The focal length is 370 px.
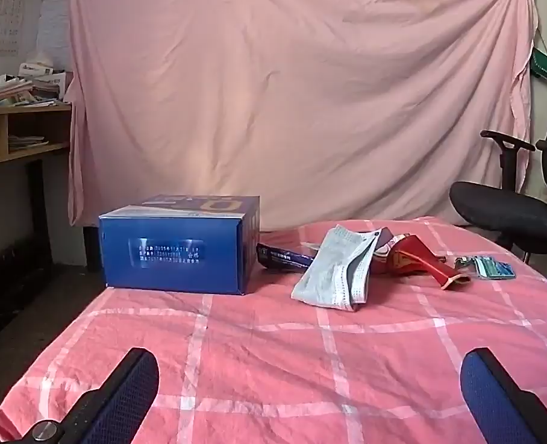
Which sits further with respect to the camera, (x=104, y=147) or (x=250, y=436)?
(x=104, y=147)

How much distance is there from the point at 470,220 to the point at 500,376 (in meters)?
0.970

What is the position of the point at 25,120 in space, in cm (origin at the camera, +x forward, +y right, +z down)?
(100.4, -84.1, -35.1)

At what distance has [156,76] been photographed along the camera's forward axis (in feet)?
4.113

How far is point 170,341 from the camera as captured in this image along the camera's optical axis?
0.256 m

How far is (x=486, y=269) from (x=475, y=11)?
1307 mm

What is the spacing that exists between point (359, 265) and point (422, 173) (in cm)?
114.9

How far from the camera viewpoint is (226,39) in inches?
48.61

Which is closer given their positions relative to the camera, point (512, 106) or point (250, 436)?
point (250, 436)

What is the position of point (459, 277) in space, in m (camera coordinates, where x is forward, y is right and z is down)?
(0.356, 0.198, 0.058)

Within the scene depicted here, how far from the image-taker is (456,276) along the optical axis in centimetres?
33.7

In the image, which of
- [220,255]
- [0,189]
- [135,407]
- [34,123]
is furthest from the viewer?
[0,189]

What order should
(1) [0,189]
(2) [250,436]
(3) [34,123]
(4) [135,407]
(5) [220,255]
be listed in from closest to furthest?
(4) [135,407] < (2) [250,436] < (5) [220,255] < (3) [34,123] < (1) [0,189]

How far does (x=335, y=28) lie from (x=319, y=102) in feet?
0.976

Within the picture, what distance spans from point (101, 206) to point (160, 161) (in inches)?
11.49

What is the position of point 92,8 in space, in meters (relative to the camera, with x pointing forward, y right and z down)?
(1.146, -0.725, -0.844)

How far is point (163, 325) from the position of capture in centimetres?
27.6

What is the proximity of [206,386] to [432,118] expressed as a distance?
132.8 cm

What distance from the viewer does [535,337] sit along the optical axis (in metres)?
0.265

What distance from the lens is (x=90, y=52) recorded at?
3.919 ft

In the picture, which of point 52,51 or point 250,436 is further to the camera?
point 52,51

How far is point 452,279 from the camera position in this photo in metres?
0.338

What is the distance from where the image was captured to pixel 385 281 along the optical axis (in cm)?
37.4
